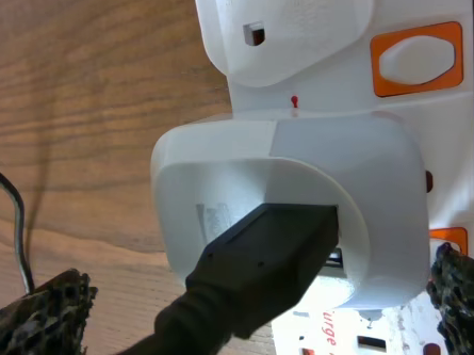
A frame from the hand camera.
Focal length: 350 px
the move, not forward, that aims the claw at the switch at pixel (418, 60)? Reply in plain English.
In the plane normal to the approach direction, the tool must move to align with the switch at pixel (418, 60) by 4.2 cm right and 5.9 cm up.

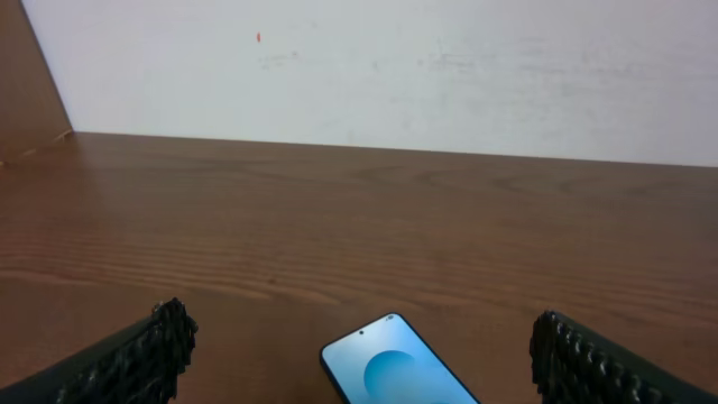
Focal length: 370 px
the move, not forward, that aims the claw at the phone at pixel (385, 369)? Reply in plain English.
In the plane normal to the approach direction, the tool must move to align with the phone at pixel (385, 369) by 1.8 cm right and 14.9 cm down.

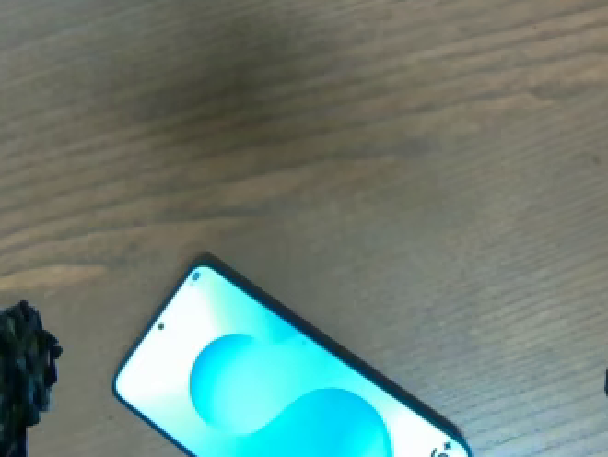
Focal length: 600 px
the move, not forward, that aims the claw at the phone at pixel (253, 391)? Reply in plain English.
In the plane normal to the approach direction, the tool must move to align with the phone at pixel (253, 391) by 3.4 cm left and 15.1 cm down.

